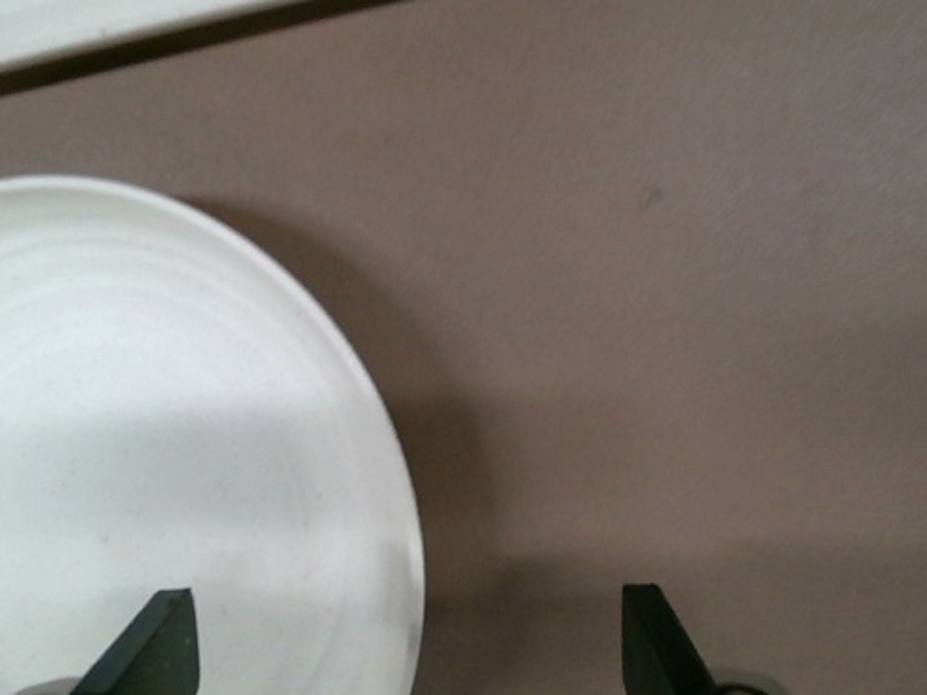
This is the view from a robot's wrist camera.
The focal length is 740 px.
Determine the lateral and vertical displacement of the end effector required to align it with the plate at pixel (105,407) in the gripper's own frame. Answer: Left: 8.7cm, then up: 3.4cm
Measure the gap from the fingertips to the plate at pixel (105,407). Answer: Around 10.4cm
